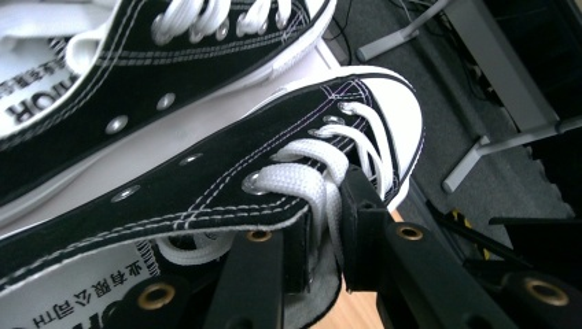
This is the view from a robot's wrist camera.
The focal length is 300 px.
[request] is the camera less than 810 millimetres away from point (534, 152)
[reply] no
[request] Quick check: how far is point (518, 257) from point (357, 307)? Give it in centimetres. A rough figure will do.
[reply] about 117 centimetres
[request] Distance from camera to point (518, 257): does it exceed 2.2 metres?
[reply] no
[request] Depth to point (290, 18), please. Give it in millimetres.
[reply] about 162 millimetres
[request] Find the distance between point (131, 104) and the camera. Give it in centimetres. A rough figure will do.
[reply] about 12 centimetres
